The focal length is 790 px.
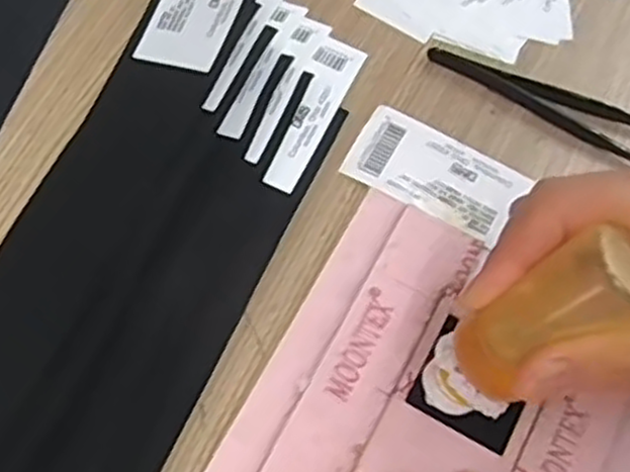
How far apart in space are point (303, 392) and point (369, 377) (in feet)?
0.085

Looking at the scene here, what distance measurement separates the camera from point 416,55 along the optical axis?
37.2cm

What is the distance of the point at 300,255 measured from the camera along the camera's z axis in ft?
1.085

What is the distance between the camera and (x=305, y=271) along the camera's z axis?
328 millimetres

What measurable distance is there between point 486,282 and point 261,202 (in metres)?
0.101

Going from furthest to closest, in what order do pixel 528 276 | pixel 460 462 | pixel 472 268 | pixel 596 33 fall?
1. pixel 596 33
2. pixel 472 268
3. pixel 460 462
4. pixel 528 276

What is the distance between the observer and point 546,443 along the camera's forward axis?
0.303 meters

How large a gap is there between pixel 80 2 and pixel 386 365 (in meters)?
0.220

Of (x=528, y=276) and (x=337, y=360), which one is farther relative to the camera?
(x=337, y=360)

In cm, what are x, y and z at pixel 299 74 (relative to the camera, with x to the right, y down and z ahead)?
(-0.7, -7.2, 35.1)

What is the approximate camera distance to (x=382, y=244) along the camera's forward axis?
330mm

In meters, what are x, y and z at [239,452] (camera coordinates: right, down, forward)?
(-0.029, 0.081, 0.297)

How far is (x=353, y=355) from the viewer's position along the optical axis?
31.1 centimetres

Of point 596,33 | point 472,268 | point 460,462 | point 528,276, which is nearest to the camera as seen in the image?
point 528,276

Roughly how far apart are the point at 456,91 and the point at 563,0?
2.95 inches

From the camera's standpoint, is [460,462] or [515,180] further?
[515,180]

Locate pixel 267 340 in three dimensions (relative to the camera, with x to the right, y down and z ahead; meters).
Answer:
(-0.019, 0.042, 0.317)

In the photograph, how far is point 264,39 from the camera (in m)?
0.345

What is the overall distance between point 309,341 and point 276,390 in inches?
0.93

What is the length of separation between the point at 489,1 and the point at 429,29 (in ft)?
0.111

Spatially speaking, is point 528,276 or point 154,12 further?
point 154,12

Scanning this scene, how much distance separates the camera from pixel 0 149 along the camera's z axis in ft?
1.103

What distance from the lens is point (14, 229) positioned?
0.325 metres
